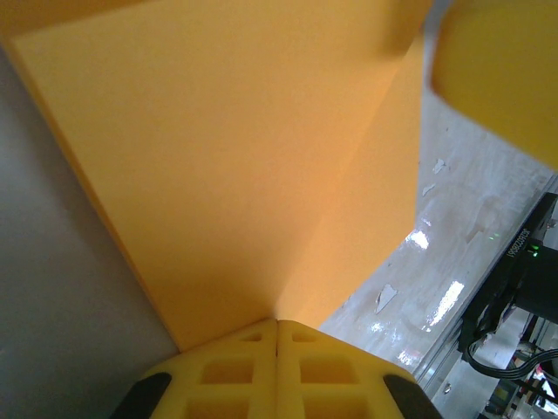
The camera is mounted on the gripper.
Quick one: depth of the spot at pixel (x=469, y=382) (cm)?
39.8
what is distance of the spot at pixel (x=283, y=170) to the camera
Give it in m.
0.074
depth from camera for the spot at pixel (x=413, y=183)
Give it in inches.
4.9
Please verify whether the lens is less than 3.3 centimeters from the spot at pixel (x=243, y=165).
no
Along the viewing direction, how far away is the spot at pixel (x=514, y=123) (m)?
0.055
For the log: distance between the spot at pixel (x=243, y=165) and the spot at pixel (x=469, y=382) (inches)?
18.0
